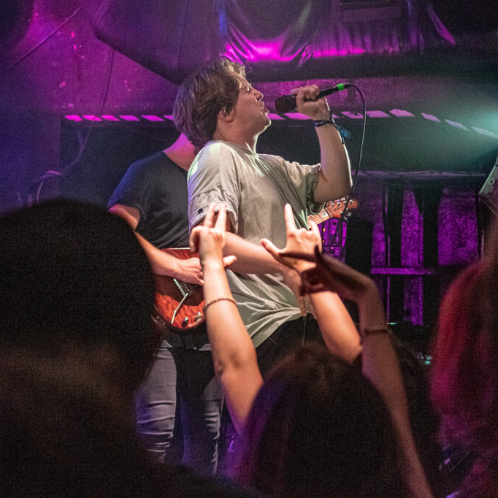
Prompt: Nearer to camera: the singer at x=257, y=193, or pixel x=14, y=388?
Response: pixel x=14, y=388

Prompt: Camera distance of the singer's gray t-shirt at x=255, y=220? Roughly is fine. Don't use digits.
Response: two hundred eighty-four centimetres

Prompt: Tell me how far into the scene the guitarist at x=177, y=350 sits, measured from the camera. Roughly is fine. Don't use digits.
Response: three hundred five centimetres

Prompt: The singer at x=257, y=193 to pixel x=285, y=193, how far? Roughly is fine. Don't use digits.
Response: twelve centimetres

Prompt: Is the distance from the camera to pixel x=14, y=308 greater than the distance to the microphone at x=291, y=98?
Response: no

